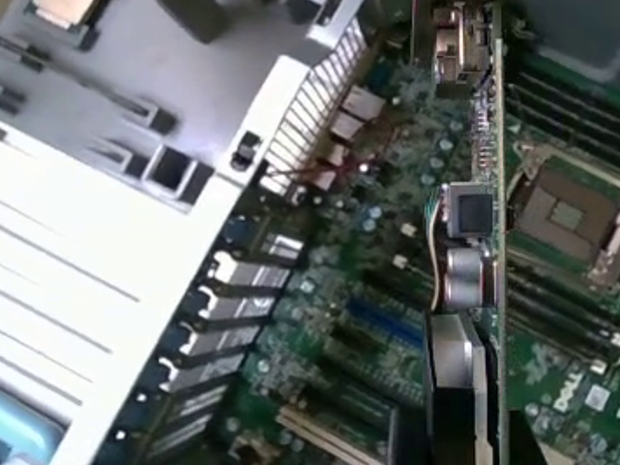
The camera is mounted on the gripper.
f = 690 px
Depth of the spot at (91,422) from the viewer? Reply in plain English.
It's roughly 32.6 centimeters from the lens.
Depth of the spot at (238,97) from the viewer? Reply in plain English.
It's roughly 50.3 centimeters from the lens.
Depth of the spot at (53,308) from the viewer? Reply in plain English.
It's roughly 52.3 centimeters from the lens.
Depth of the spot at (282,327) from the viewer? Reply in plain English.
It's roughly 46.8 centimeters from the lens.
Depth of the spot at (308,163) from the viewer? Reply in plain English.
It's roughly 44.5 centimeters from the lens.
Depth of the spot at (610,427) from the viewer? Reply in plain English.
It's roughly 41.8 centimeters from the lens.
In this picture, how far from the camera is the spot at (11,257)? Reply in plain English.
Close to 53.4 centimeters.
